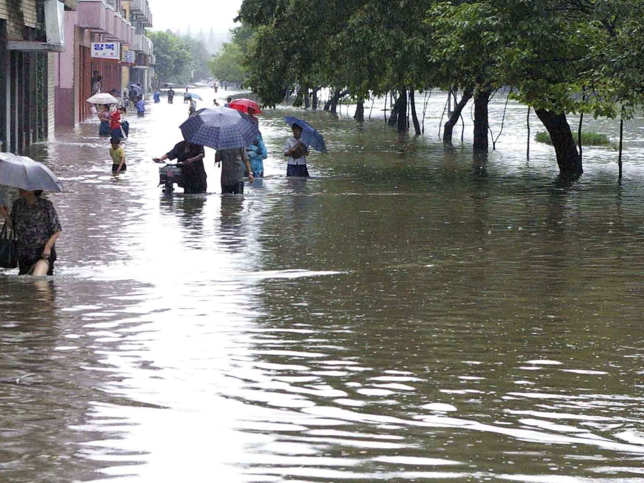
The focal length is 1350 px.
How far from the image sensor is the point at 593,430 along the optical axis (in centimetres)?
758

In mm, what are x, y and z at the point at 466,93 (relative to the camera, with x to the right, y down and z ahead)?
(4360, -4467, 40559)

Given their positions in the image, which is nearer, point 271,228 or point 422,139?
point 271,228

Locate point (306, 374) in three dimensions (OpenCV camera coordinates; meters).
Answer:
(-0.10, 0.89, 9.03)

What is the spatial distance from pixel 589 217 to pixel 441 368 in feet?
40.1

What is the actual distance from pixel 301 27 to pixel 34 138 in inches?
426

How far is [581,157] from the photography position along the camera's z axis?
33.6m

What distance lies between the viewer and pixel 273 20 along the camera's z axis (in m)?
35.0

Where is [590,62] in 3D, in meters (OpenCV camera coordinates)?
(4.48, -2.98, 22.39)

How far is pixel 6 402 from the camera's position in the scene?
797 cm

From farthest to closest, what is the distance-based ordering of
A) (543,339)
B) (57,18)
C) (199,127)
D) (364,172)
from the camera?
(57,18)
(364,172)
(199,127)
(543,339)

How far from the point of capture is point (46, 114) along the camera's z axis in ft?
142

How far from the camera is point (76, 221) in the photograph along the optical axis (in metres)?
18.9

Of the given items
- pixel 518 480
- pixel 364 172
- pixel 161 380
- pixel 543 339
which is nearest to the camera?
pixel 518 480

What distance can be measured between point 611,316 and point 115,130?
24.6m

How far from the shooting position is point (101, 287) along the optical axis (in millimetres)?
12878

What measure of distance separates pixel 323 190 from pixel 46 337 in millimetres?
15142

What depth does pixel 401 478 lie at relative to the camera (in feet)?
21.1

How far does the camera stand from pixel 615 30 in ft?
76.4

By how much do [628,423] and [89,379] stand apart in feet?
11.1

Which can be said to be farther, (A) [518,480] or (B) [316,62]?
(B) [316,62]

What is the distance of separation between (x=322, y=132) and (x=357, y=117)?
51.7 feet

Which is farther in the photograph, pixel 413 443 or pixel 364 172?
pixel 364 172
